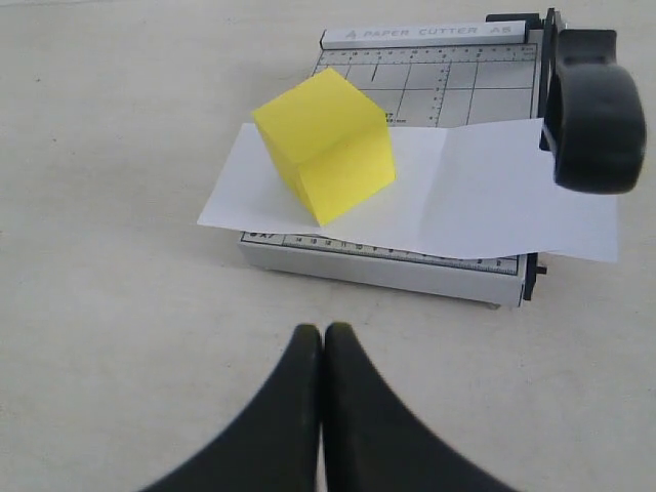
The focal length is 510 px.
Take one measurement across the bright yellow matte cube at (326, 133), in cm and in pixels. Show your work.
Real size ≈ 8.2 cm
Opposite edges: (298, 86), (365, 198)
Apparent size = √((365 - 298)² + (198 - 86)²) = 131 px
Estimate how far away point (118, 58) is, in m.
0.590
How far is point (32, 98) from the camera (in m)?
0.583
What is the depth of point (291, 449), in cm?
6.9
